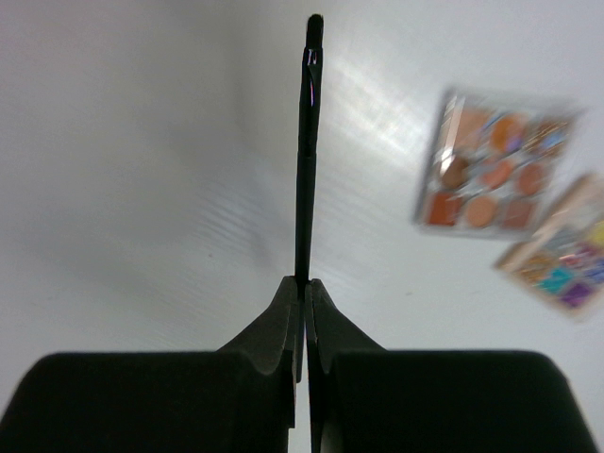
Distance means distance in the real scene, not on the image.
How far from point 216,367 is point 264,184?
0.167 metres

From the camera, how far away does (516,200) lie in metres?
0.209

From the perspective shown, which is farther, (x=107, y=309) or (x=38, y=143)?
(x=107, y=309)

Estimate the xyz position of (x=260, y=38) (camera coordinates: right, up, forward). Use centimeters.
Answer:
(-2.2, 8.7, 16.6)

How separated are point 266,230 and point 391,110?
0.091m

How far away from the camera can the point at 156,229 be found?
0.202 metres

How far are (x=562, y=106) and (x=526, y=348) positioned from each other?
0.542ft

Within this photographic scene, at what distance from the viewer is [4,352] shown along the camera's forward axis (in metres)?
0.231

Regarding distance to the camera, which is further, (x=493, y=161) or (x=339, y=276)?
(x=339, y=276)

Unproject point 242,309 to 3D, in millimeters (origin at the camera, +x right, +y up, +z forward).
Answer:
(-41, -48, 228)

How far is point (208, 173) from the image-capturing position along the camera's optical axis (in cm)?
19.1

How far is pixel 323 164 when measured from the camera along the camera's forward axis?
19.3cm

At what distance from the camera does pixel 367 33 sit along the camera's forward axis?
0.168 meters

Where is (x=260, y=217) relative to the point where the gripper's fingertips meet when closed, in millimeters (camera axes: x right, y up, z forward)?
(-23, 29, 54)

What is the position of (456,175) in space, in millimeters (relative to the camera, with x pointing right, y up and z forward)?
(79, 30, 199)

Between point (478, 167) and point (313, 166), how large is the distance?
0.088 meters

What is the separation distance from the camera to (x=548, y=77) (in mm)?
181

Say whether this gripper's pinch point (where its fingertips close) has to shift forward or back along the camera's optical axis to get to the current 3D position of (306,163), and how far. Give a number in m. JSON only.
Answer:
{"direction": "forward", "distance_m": 0.042}

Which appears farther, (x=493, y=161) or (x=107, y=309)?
(x=107, y=309)

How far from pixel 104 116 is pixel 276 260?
11.4cm

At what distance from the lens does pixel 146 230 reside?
0.202 m

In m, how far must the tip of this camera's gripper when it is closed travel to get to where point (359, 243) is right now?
0.074

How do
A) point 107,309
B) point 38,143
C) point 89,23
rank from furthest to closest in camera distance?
point 107,309 → point 38,143 → point 89,23

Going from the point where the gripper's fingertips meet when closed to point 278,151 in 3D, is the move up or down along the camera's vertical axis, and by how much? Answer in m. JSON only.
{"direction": "up", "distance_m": 0.062}

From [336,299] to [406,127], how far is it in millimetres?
109

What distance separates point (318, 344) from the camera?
0.081 metres

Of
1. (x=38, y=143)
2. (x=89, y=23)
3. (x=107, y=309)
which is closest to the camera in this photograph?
(x=89, y=23)
